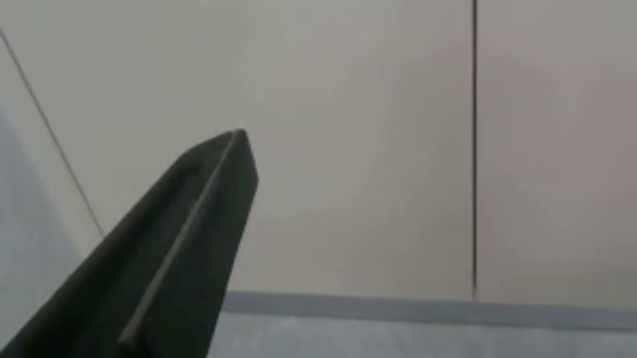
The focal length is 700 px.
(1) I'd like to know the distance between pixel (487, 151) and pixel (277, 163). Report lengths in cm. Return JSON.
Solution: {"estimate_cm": 19.6}
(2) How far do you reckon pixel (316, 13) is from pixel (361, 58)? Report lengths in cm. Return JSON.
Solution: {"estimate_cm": 5.0}
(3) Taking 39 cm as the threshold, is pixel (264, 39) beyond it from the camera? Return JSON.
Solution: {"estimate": true}
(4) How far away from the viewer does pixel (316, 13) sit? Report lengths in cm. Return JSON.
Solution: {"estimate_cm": 54.6}
